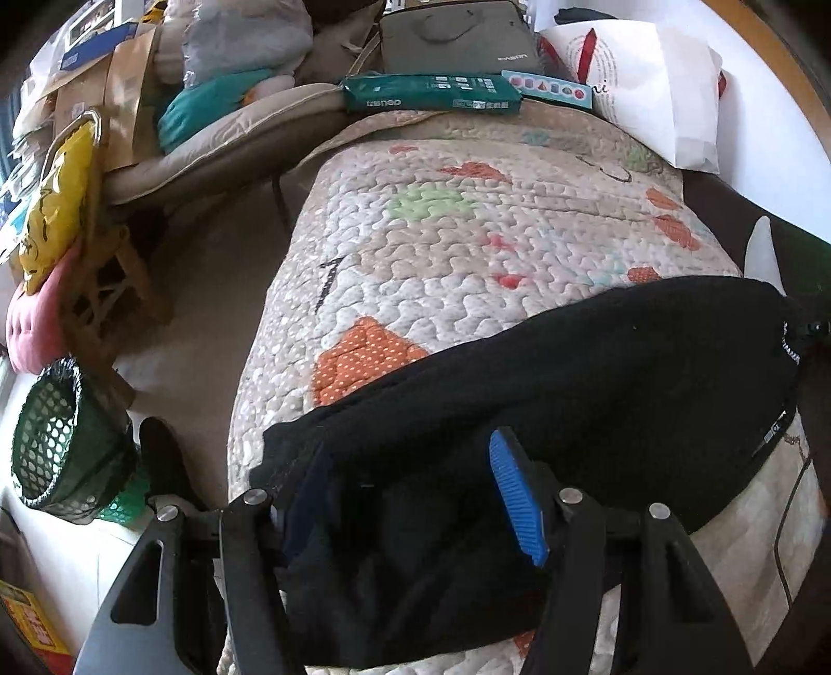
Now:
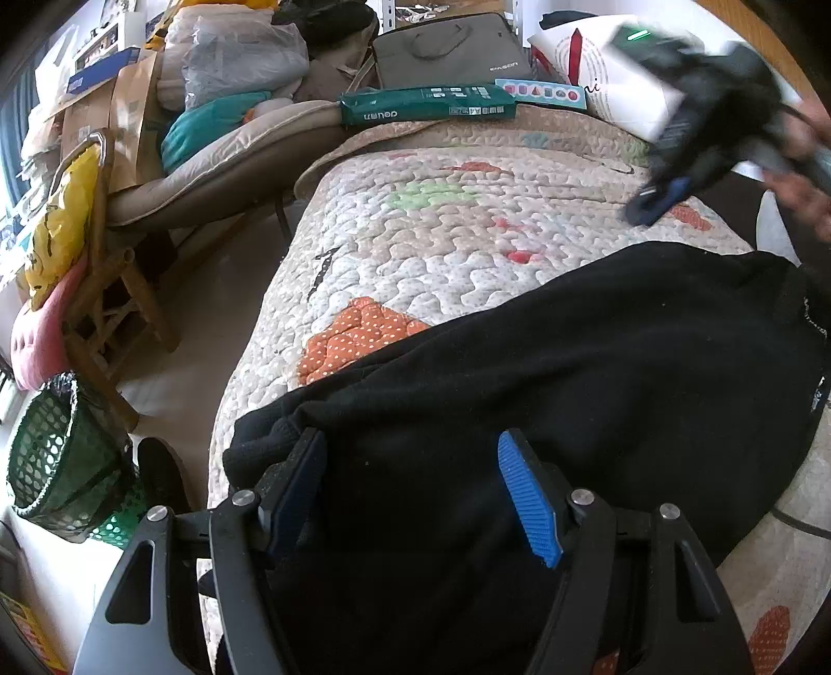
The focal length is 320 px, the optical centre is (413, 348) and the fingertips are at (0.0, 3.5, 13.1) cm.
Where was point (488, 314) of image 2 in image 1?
[481, 343]
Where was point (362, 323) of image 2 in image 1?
[367, 344]
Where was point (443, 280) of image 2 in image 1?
[440, 305]
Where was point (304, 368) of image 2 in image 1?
[318, 383]
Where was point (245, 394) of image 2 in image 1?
[263, 400]
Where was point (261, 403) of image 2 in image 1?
[280, 413]
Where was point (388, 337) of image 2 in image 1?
[391, 360]
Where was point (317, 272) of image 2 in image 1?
[323, 282]
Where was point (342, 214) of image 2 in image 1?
[344, 217]
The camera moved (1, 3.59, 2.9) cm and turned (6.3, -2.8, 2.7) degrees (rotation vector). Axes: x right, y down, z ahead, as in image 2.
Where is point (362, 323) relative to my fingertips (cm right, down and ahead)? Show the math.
Match in image 1: (367, 344)
Lens distortion: small
Without the rotation = (367, 344) rotated by (-6.3, 2.8, -2.7) degrees = (383, 381)
Parallax in y = 381 - 323 = 58 px
Pixels from centre = 381 - 348 = 33 px
Depth = (focal length * move down - pixels from centre * move ahead) / parallax = (320 * 3.59 - 33 * 2.9) / 58 = (1148.8 - 95.7) / 58 = 1053.1 / 58 = 18.2 cm
Right of the camera = (x - centre x) * depth / focal length = (362 - 413) * 18.2 / 320 = -2.9 cm
Down from the camera = (y - centre y) * depth / focal length = (323 - 348) * 18.2 / 320 = -1.4 cm
Offset = (right, down, depth) - fingertips = (-2.9, -1.4, 18.2) - (0.0, 3.5, 13.1) = (-2.9, -4.9, 5.1) cm
Between the fingers? no
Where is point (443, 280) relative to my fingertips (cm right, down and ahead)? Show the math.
Match in image 1: (440, 305)
Lens distortion: small
Without the rotation = (440, 305) rotated by (-6.3, 2.8, -2.7) degrees = (454, 339)
Parallax in y = 339 - 280 = 59 px
Pixels from centre = 339 - 348 = -9 px
Depth = (focal length * move down - pixels from centre * move ahead) / parallax = (320 * 3.59 - (-9) * 2.9) / 59 = (1148.8 - (-26.1)) / 59 = 1174.9 / 59 = 19.9 cm
Right of the camera: about 1.9 cm
Down from the camera: about -4.4 cm
Offset = (right, down, depth) - fingertips = (1.9, -4.4, 19.9) - (0.0, 3.5, 13.1) = (1.9, -7.9, 6.8) cm
Between the fingers? no
